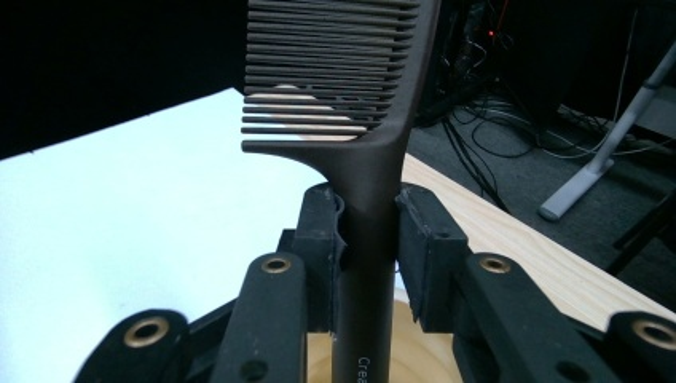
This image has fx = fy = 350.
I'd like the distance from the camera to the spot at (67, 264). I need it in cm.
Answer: Roughly 27.6 cm.
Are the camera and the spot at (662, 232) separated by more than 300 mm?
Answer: Yes
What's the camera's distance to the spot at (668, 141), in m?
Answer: It's 1.209 m away.
